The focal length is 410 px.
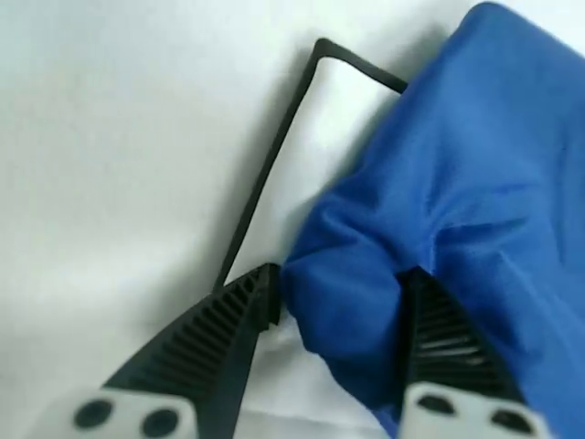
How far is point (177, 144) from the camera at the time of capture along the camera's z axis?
0.456ft

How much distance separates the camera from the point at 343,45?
0.478 ft

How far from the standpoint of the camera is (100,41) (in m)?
0.132

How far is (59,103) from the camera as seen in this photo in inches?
5.17

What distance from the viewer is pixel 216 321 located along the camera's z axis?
0.337ft

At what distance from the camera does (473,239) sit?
0.127 m

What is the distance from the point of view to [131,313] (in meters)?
0.142

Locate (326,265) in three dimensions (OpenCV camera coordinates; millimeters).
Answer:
(7, 13, 115)

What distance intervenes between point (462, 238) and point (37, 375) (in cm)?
14.6

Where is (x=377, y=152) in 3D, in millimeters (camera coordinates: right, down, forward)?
(23, -20, 124)

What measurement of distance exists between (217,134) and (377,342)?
8.5cm

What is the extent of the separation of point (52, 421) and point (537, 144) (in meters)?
0.148

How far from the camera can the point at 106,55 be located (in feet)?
0.434

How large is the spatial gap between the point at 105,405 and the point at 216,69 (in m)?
0.106

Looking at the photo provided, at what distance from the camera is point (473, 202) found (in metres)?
0.129

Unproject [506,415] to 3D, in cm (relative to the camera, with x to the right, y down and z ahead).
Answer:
(3.6, 3.5, 7.3)

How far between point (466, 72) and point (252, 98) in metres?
0.069

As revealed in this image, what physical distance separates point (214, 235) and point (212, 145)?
0.031 meters
